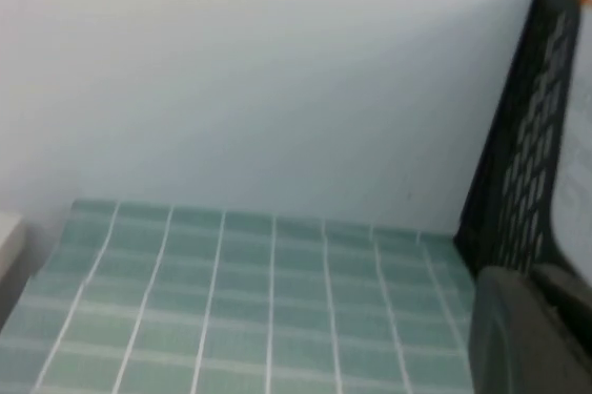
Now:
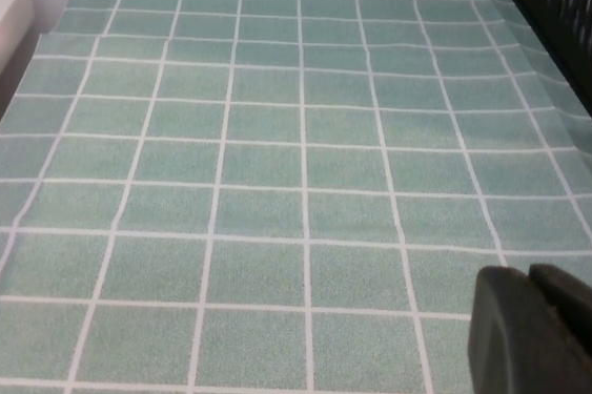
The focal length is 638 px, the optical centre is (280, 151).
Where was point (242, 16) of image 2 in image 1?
[219, 267]
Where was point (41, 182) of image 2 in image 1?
out of view
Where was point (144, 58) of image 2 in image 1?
[124, 307]
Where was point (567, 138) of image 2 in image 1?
out of view
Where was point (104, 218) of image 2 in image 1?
out of view
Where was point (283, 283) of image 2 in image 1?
out of view
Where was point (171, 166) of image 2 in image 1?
out of view
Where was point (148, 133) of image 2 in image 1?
out of view
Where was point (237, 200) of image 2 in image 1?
out of view
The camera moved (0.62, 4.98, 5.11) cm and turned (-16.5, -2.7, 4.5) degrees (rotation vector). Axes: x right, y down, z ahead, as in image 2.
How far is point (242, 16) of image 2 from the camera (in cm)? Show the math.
In image 1: (219, 267)
Lens distortion: small
With the camera's turn undone = (219, 267) rotated by (16.5, 2.7, -4.5) degrees = (252, 85)
Disparity in y = 85 - 16 = 69 px
Pixels from centre = 85 - 151 = -66 px
Depth = (focal length * move down - pixels from centre * move ahead) / disparity = (638 * 4.98 - (-66) * 5.11) / 69 = (3177.24 - (-337.26)) / 69 = 3514.5 / 69 = 50.9 cm
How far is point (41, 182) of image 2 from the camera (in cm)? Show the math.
In image 1: out of view, so can't triangulate
Depth ~ 36.0 cm
